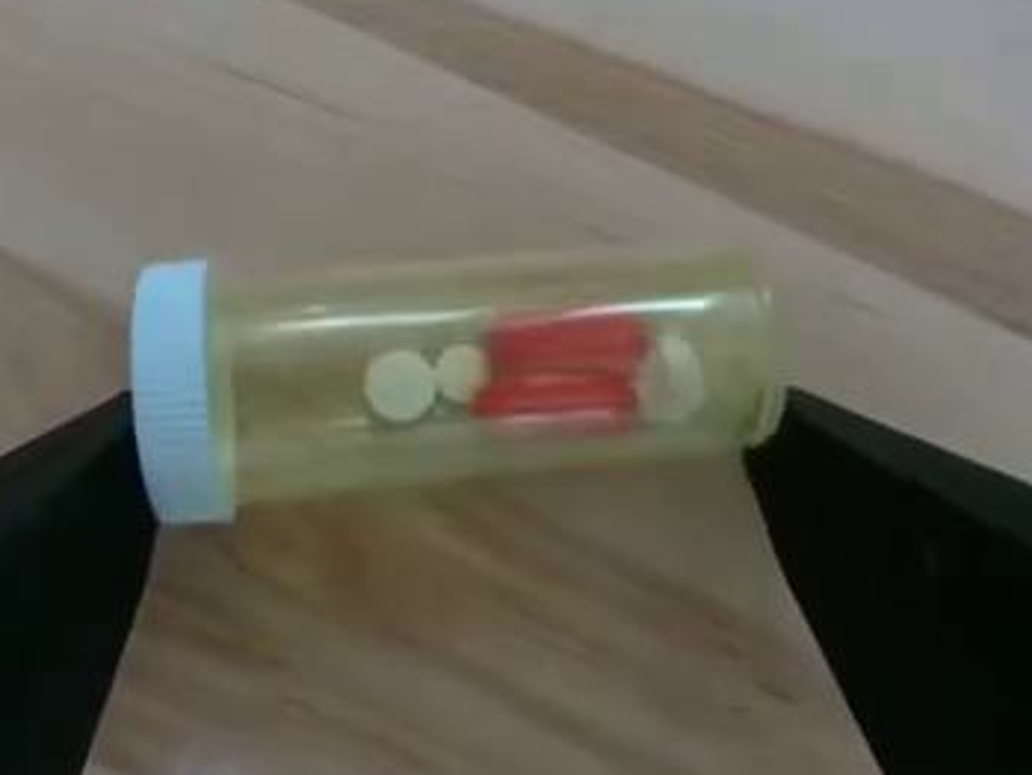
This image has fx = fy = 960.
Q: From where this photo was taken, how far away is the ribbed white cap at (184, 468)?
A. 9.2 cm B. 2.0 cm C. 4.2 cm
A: A
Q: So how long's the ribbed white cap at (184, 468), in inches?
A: 1.0 in
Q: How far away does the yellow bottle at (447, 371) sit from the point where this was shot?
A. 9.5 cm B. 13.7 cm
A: A
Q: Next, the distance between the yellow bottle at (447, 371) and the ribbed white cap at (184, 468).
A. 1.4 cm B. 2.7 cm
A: B
